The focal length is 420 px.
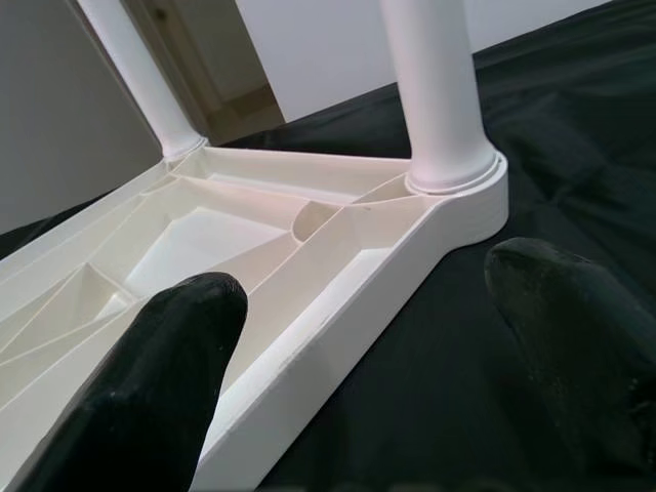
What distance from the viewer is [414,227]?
20.7cm

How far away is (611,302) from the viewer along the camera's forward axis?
0.214 ft

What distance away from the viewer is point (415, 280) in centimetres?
21.4

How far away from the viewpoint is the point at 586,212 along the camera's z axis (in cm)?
23.5

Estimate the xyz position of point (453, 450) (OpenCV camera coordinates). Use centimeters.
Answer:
(4.6, 7.7, 15.2)

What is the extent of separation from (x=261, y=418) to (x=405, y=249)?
10.1 centimetres

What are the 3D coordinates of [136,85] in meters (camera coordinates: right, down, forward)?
(-0.204, -0.164, 0.436)

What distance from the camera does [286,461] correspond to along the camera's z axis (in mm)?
171

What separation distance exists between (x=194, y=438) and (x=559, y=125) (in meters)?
0.34

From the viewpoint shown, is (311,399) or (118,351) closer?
(118,351)

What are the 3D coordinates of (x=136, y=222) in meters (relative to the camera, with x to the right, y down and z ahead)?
(-0.174, -0.016, 0.373)

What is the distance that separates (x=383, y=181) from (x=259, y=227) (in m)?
0.11

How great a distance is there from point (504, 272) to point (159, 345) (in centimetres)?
7.2

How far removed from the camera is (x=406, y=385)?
17.9 cm

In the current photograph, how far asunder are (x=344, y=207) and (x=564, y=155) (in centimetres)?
16.5

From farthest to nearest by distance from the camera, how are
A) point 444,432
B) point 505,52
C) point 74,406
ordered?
point 505,52 → point 444,432 → point 74,406

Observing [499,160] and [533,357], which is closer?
[533,357]

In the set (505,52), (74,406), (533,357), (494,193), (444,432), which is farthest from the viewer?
(505,52)

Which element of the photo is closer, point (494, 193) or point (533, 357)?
point (533, 357)

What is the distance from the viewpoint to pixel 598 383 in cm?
6.5

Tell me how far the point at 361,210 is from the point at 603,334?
0.18m

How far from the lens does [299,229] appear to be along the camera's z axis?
263 millimetres

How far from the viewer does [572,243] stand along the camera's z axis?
21.9 cm
